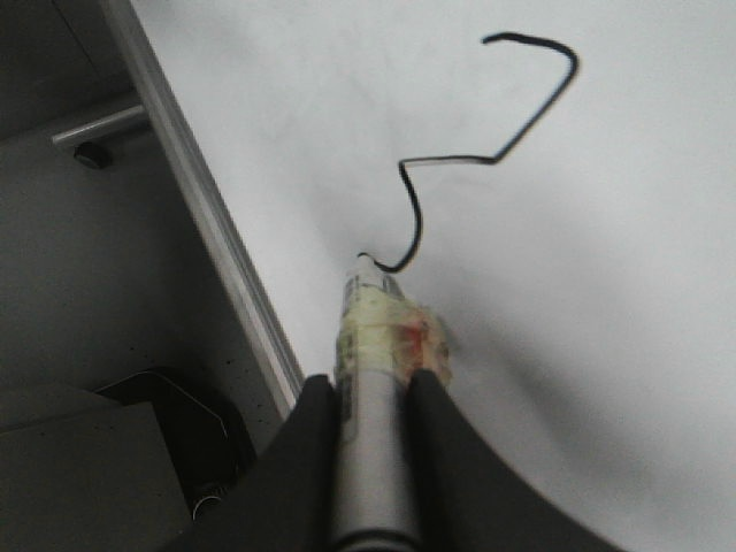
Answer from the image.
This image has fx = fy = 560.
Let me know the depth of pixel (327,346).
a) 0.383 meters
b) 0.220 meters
b
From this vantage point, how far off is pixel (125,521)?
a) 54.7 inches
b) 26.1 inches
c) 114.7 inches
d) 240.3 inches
b
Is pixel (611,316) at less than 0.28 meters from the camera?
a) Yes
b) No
a
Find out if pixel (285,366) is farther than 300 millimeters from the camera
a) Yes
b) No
b
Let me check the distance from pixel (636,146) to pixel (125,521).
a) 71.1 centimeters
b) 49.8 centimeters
a
